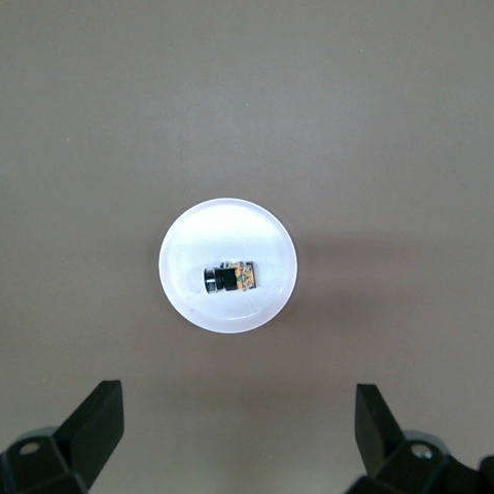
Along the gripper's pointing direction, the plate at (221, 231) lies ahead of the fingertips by 15.1 inches.
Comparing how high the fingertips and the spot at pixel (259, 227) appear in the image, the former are lower.
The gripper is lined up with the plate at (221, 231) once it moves 2.0 inches to the left and 1.6 inches up.
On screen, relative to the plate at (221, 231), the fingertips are lower.
